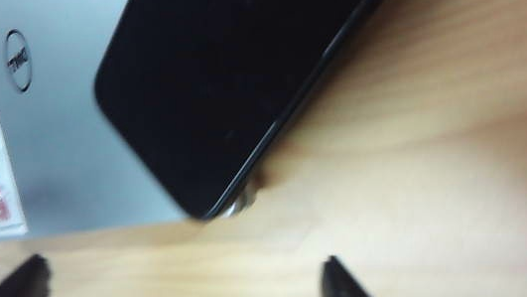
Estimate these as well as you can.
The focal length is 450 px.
the Dell logo @ 17,49 horizontal side vs hand ... left
jaw tips to the Dell logo @ 17,49 forward along the approach axis (millimeters) ... 198
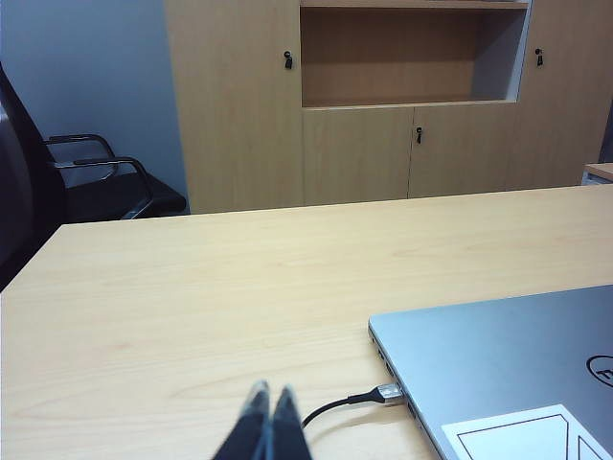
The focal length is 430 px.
the Dell logo horizontal side vs hand ... right
jaw tips to the silver laptop forward along the approach axis (millimeters) ... 191
